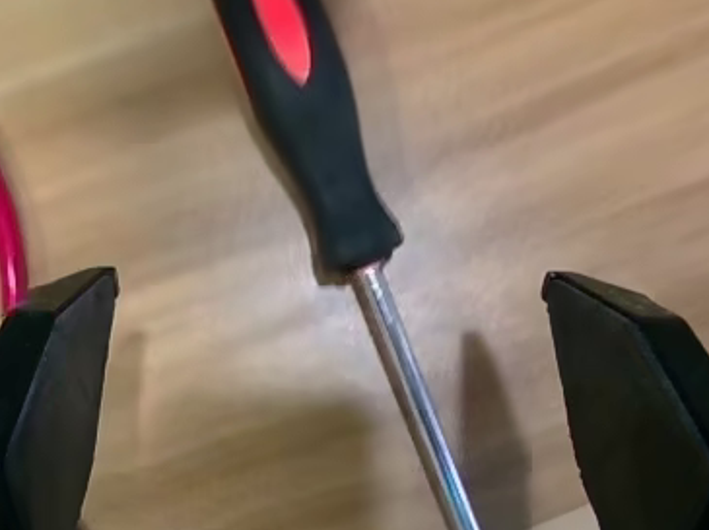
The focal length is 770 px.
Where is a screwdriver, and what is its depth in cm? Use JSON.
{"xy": [272, 16], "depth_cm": 16.2}
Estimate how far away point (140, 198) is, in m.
0.179
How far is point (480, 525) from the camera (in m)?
0.163
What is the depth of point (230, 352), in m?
0.171
